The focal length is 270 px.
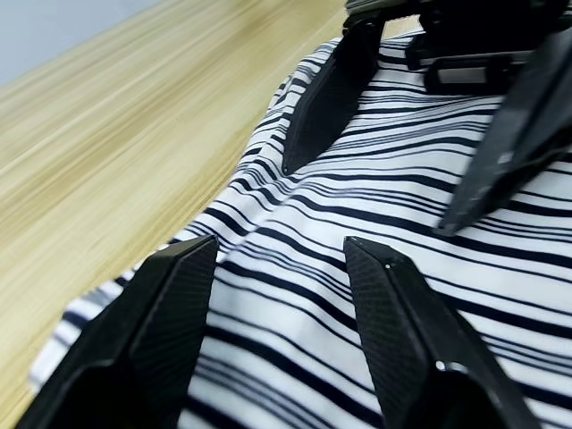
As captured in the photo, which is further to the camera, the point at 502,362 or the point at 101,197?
the point at 101,197

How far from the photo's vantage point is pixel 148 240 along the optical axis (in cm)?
14.5

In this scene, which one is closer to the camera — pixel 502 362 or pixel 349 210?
pixel 502 362

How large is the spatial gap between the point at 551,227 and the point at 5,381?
22.3cm

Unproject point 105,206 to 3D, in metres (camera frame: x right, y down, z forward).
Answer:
(-0.120, -0.015, 0.177)

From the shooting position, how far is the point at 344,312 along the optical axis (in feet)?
0.307

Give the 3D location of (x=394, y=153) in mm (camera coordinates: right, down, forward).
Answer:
(52, -38, 134)

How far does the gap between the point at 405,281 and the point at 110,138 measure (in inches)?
11.08

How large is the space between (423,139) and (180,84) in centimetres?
27.2

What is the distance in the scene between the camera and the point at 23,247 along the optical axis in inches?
6.67

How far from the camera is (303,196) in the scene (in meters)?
0.131

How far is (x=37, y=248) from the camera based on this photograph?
165 mm

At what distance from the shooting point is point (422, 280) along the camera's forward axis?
0.065 m

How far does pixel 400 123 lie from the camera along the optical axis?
14.4 centimetres

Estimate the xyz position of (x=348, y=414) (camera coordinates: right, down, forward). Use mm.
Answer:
(17, 52, 76)

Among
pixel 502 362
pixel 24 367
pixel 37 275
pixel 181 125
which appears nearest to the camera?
pixel 502 362

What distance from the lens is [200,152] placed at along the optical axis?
194 millimetres

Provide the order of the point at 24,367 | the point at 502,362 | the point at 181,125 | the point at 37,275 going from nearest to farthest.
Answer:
the point at 502,362, the point at 24,367, the point at 37,275, the point at 181,125

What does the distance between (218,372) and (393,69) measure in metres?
0.181

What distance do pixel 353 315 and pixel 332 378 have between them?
0.021m

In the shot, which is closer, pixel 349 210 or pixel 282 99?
pixel 349 210

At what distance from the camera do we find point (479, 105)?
5.16 inches

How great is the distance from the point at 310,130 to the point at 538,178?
3.87 inches
